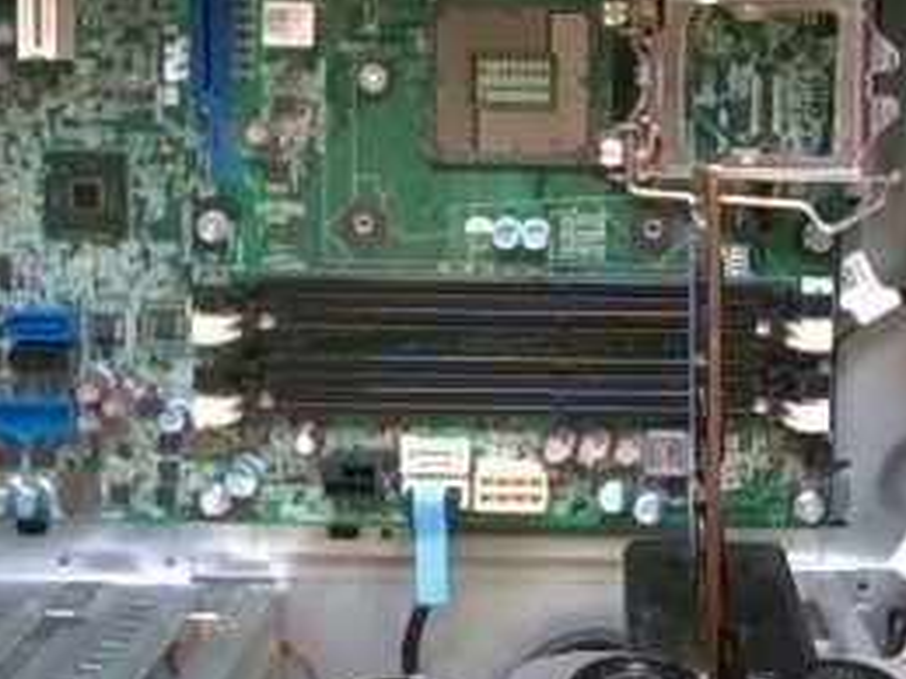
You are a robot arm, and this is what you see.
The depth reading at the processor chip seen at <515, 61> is 36cm.
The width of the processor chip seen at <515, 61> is 4cm.
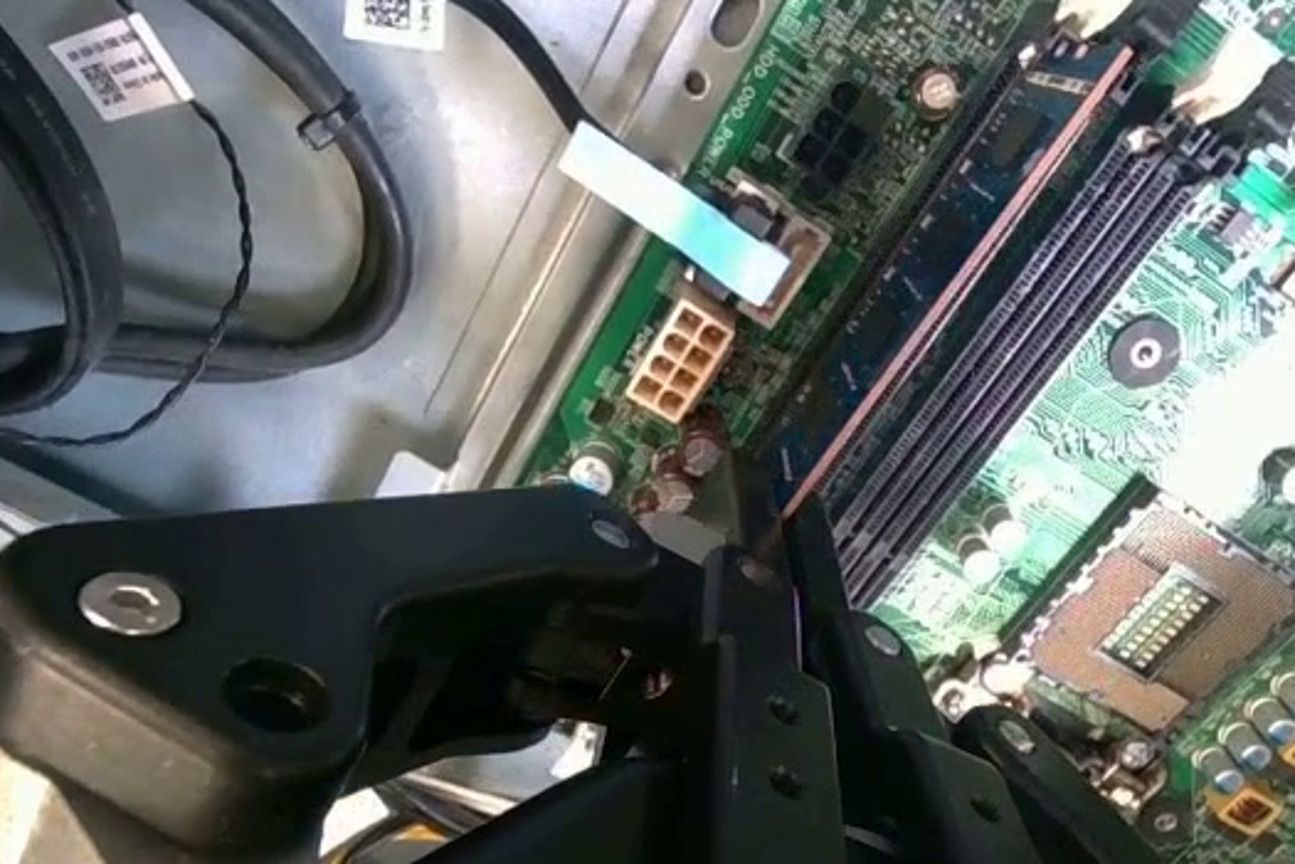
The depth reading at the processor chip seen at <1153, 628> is 19cm.
